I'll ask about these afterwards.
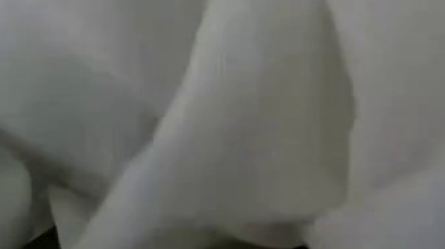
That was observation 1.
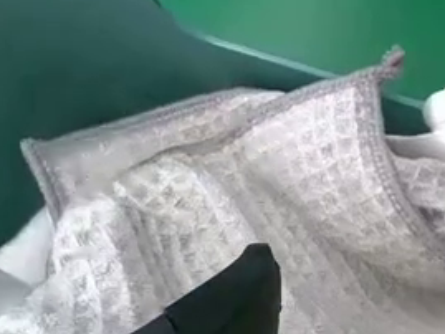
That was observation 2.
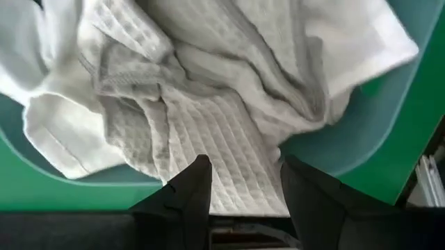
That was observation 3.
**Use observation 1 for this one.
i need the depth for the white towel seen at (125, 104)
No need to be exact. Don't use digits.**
Seven centimetres.

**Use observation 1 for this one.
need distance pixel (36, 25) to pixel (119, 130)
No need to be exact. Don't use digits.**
Two centimetres.

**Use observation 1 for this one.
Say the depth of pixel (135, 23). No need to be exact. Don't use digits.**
Seven centimetres.

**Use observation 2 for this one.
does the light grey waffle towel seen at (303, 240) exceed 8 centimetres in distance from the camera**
Yes.

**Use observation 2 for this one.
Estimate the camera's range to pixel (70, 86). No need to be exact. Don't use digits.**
Twenty-two centimetres.

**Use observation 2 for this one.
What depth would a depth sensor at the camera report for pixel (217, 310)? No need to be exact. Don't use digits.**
Eight centimetres.

